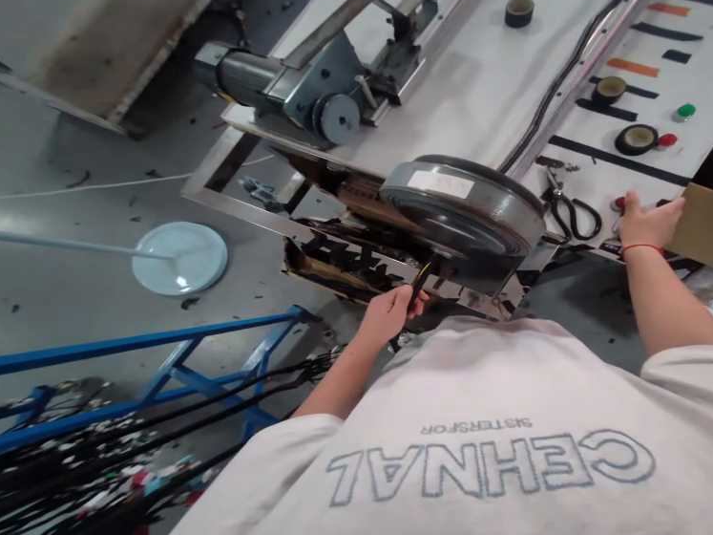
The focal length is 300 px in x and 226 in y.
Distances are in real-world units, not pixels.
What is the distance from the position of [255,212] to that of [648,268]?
663 millimetres

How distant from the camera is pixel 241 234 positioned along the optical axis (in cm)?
173.1

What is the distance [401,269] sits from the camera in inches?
20.48

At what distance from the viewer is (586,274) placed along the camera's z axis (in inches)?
41.87

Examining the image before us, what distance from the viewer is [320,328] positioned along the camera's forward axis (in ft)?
5.05

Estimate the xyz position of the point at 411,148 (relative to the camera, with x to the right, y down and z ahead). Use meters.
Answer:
(0.095, -0.270, 0.529)

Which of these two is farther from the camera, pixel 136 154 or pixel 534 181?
pixel 136 154

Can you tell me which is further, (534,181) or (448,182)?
(534,181)

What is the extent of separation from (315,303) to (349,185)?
947 millimetres

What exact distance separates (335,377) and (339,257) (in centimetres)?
27.6

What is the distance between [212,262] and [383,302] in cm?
155.1

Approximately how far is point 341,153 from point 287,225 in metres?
0.20

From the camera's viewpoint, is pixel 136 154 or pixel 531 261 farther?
pixel 136 154

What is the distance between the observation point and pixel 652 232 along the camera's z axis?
1.075 feet

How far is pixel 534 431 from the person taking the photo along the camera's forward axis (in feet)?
0.53

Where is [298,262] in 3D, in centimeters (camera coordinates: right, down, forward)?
(-17.6, -1.8, 109.8)

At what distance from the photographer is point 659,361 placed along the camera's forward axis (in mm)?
226

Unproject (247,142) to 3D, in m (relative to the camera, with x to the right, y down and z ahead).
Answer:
(-0.199, -0.320, 0.702)

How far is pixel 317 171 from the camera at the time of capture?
2.733 ft

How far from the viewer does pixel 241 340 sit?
5.850 ft

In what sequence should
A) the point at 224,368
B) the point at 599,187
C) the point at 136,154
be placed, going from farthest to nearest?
1. the point at 136,154
2. the point at 224,368
3. the point at 599,187

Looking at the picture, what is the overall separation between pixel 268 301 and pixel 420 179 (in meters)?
1.49

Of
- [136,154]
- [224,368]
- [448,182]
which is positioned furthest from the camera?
[136,154]
